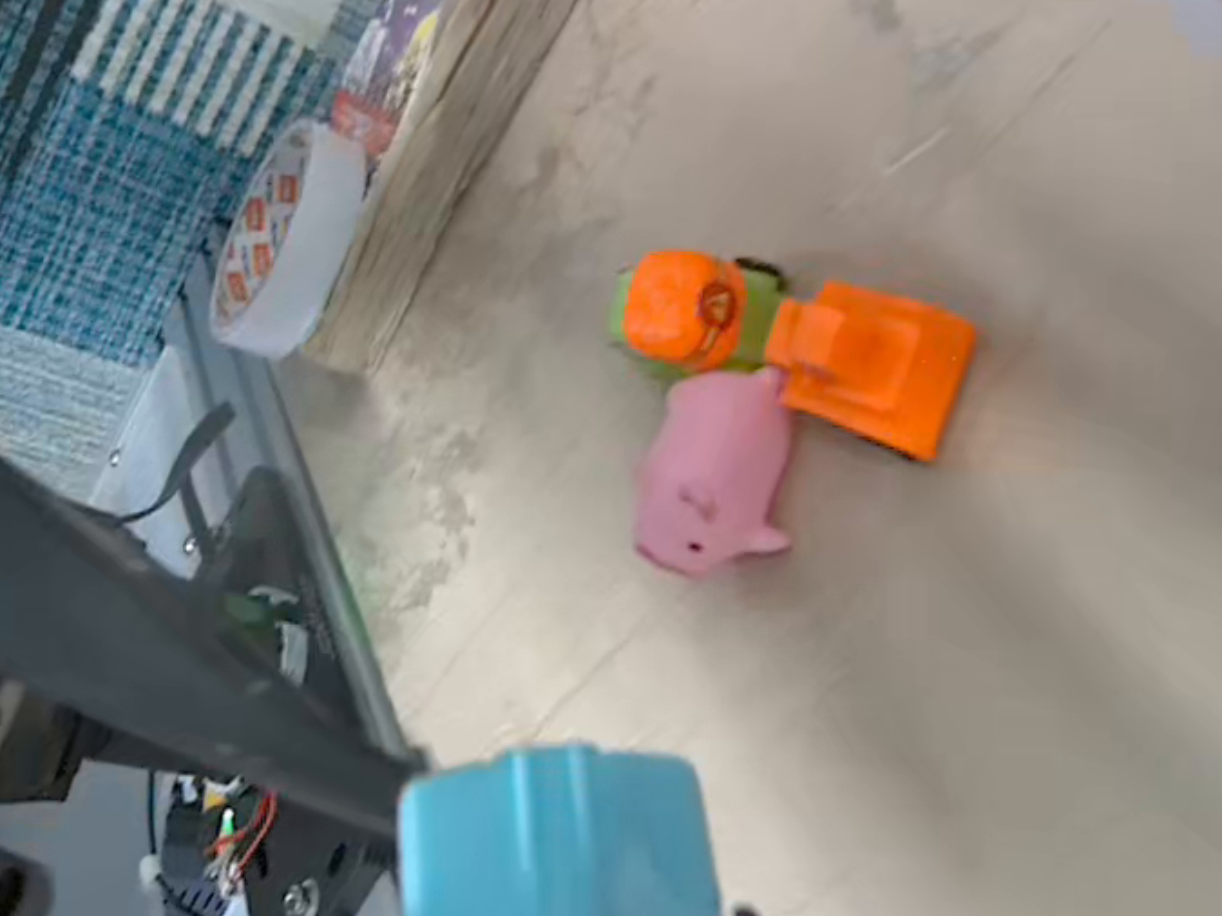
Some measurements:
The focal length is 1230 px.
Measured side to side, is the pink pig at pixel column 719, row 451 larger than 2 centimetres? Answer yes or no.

Yes.

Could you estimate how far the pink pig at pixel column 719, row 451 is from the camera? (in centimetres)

Maybe 27.8 centimetres.

